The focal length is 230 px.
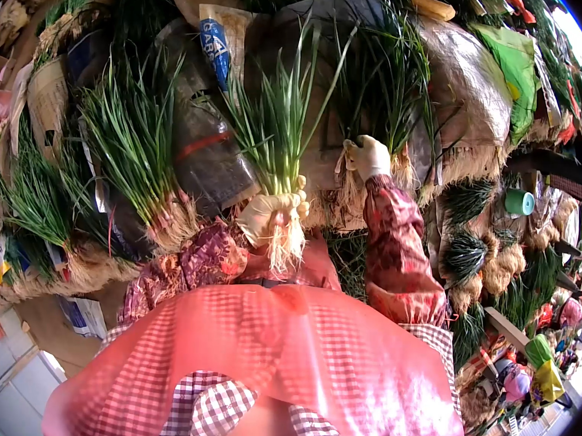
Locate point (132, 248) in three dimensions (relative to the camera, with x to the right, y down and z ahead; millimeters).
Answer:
(-421, 84, 515)

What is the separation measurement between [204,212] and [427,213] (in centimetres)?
135.8

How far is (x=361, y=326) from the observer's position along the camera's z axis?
225 mm

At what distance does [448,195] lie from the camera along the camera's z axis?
1.25 m

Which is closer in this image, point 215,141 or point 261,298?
point 261,298

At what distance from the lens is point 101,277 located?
742 mm

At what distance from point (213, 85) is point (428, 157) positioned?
0.54 metres

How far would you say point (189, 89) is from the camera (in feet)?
1.43

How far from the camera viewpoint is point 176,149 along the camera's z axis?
1.575ft

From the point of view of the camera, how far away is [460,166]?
0.51 m

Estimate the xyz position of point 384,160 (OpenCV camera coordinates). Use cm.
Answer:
(18.8, -11.3, 42.8)

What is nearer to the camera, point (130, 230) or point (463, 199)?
point (130, 230)

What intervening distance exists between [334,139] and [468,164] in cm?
41.6

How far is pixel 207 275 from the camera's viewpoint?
33.2 centimetres

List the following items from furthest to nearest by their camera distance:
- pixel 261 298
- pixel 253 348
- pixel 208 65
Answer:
1. pixel 208 65
2. pixel 261 298
3. pixel 253 348

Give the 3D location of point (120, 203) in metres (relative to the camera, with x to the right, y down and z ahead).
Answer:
(-0.449, -0.038, 0.495)

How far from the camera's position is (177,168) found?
0.49 meters

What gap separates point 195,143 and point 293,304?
41.1 centimetres

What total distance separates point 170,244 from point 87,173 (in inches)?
13.29

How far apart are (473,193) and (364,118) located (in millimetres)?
1293

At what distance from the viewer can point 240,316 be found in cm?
21.8

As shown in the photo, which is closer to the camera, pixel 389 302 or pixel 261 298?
pixel 261 298

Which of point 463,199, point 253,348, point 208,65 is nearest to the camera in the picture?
point 253,348
